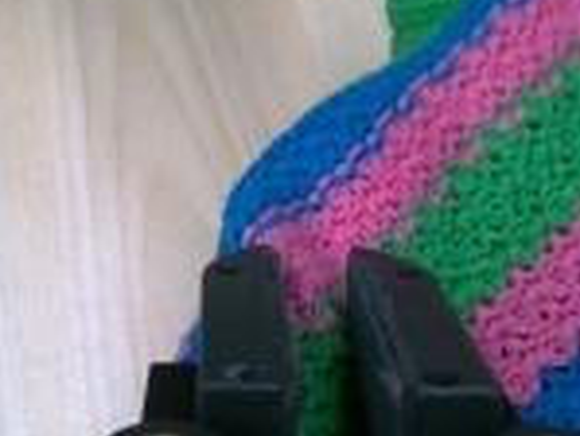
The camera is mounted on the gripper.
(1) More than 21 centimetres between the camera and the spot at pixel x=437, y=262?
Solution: no
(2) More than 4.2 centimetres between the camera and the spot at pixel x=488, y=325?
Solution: yes
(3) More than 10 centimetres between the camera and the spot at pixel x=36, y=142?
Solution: yes
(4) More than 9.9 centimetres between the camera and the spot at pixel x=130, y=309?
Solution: yes
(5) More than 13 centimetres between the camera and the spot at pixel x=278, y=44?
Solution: yes
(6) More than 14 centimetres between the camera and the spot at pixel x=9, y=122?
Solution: yes
